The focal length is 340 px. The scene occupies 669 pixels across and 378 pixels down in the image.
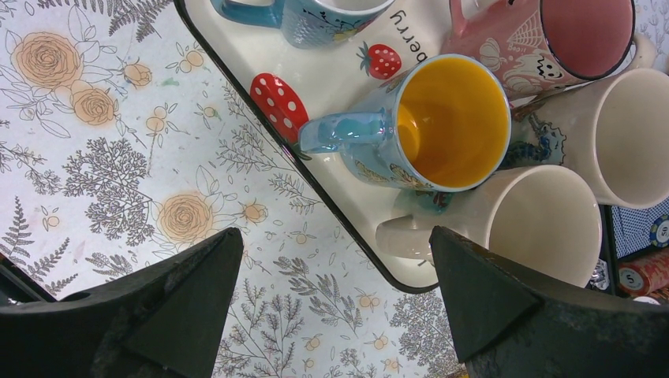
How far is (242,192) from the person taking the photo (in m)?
0.288

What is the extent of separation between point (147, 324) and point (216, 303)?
1.70 inches

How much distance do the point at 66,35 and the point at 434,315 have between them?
39.7 centimetres

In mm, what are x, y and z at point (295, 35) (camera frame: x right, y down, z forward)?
(-32, -121, 260)

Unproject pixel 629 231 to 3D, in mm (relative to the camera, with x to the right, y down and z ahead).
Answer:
(338, 45, 390)

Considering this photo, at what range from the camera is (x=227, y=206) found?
285mm

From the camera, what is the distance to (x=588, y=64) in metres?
0.245

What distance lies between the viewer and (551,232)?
23.8cm

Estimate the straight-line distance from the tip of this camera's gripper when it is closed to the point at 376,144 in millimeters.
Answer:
85

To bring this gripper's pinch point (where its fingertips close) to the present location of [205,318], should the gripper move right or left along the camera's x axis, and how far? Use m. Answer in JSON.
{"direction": "left", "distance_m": 0.042}

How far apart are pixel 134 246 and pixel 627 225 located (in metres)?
0.508

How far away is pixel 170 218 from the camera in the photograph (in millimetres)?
273

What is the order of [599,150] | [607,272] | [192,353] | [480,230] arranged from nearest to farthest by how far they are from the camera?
[192,353]
[480,230]
[599,150]
[607,272]

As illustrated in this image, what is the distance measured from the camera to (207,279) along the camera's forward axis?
0.111 m

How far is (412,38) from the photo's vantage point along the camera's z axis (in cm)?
32.2

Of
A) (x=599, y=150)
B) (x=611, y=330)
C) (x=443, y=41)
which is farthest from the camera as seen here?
(x=443, y=41)

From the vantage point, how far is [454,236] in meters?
0.127

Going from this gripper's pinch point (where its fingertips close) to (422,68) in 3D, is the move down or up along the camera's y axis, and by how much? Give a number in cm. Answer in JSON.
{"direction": "up", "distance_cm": 9.1}

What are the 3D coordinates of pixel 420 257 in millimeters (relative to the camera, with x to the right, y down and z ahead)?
(51, 40, 210)

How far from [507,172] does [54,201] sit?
31.8cm

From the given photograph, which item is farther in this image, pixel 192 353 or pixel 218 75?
pixel 218 75

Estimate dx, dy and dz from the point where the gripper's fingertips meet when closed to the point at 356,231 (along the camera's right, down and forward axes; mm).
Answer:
(18, 17, 160)

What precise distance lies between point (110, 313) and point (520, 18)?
0.278 metres

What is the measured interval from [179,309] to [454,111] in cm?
23.2

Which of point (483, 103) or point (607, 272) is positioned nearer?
point (483, 103)

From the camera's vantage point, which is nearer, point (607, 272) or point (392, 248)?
point (392, 248)

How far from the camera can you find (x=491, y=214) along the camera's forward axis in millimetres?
193
